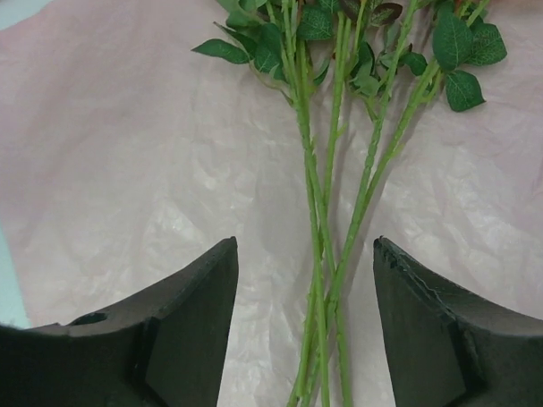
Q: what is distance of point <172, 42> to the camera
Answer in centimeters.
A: 34.4
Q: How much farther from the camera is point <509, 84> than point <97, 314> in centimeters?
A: 20.2
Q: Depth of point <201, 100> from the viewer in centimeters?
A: 32.2
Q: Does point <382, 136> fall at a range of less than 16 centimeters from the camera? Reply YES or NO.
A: NO
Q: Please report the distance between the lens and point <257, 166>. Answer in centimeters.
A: 29.8
